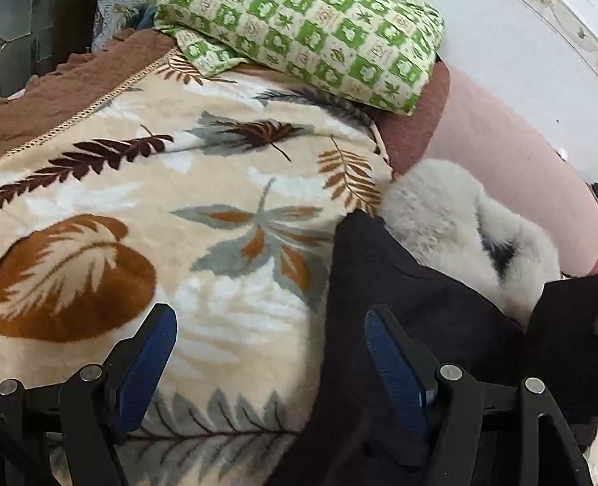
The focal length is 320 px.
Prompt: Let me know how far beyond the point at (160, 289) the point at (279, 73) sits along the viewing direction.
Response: 0.270m

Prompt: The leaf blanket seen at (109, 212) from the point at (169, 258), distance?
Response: 0.072m

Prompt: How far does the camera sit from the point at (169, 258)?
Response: 0.227m

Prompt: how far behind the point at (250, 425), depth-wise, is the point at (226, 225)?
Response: 0.102m

